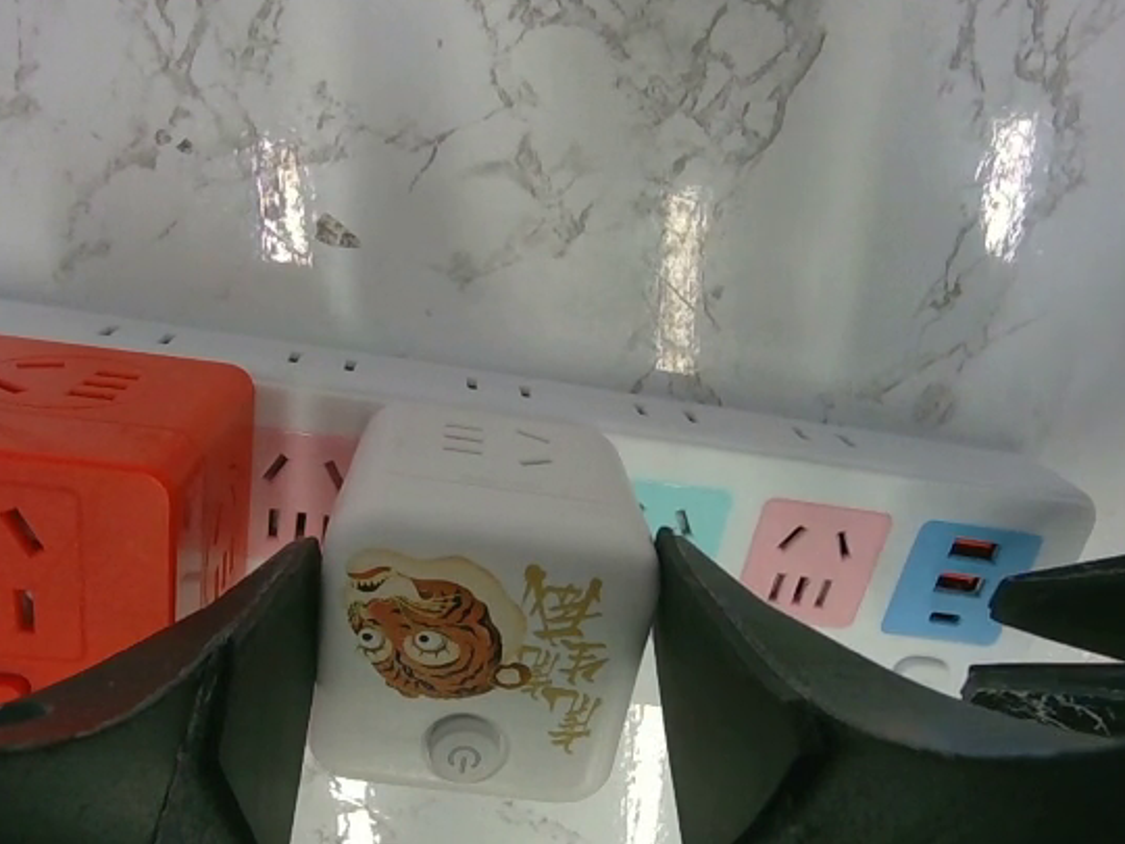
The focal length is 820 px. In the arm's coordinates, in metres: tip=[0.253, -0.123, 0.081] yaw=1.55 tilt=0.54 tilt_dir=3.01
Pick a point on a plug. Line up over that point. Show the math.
Plug: at (486, 588)
Spot straight below the gripper: (488, 557)
Offset right in the picture ≈ -0.001 m
Offset up in the picture ≈ 0.004 m
Picture right, in the arm's axes = (cos(yaw), sin(yaw)) = (cos(1.55), sin(1.55)) = (0.021, 1.000)
Picture up, in the arm's axes = (-sin(yaw), cos(yaw)) = (-1.000, 0.021)
Move = offset right · picture right + offset up · picture up = -0.001 · (0.021, 1.000) + 0.004 · (-1.000, 0.021) = (-0.004, -0.001) m
Target = tip + move = (0.253, -0.123) + (-0.004, -0.001) = (0.249, -0.124) m
Length of the move = √((-0.004)² + (-0.001)²) = 0.004 m
Lined up to begin with (within 0.02 m)? 0.004 < 0.02, so yes
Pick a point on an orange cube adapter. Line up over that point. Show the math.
Orange cube adapter: at (30, 517)
Spot straight below the gripper: (488, 557)
Offset right in the picture ≈ -0.070 m
Offset up in the picture ≈ 0.018 m
Picture right, in the arm's axes = (cos(yaw), sin(yaw)) = (cos(1.55), sin(1.55)) = (0.021, 1.000)
Picture up, in the arm's axes = (-sin(yaw), cos(yaw)) = (-1.000, 0.021)
Move = offset right · picture right + offset up · picture up = -0.070 · (0.021, 1.000) + 0.018 · (-1.000, 0.021) = (-0.019, -0.070) m
Target = tip + move = (0.253, -0.123) + (-0.019, -0.070) = (0.234, -0.193) m
Length of the move = √((-0.019)² + (-0.070)²) = 0.073 m
Lined up to begin with (within 0.02 m)? 0.073 ≥ 0.02, so no
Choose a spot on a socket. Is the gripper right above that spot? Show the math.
Socket: at (861, 455)
Spot straight below the gripper: (488, 557)
Offset right in the picture ≈ 0.096 m
Offset up in the picture ≈ -0.001 m
Picture right, in the arm's axes = (cos(yaw), sin(yaw)) = (cos(1.55), sin(1.55)) = (0.021, 1.000)
Picture up, in the arm's axes = (-sin(yaw), cos(yaw)) = (-1.000, 0.021)
Move = offset right · picture right + offset up · picture up = 0.096 · (0.021, 1.000) + (-0.001) · (-1.000, 0.021) = (0.003, 0.096) m
Target = tip + move = (0.253, -0.123) + (0.003, 0.096) = (0.256, -0.027) m
Length of the move = √(0.003² + 0.096²) = 0.096 m
Lined up (within 0.02 m)? 0.096 ≥ 0.02, so no
